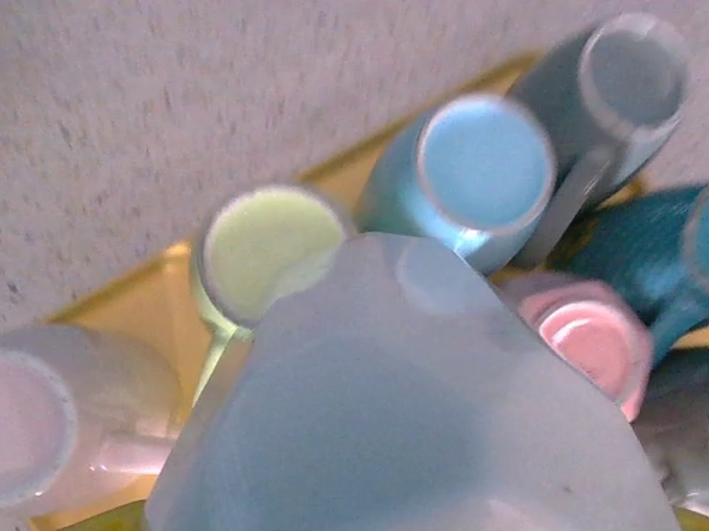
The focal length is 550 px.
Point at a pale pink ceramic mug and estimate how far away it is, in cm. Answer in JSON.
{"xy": [576, 314], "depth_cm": 20.5}
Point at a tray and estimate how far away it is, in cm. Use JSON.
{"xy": [147, 304], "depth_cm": 28.4}
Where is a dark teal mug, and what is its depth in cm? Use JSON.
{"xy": [694, 254], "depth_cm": 22.5}
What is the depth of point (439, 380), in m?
0.061
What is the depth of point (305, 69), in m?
0.310
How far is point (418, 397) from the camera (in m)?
0.058
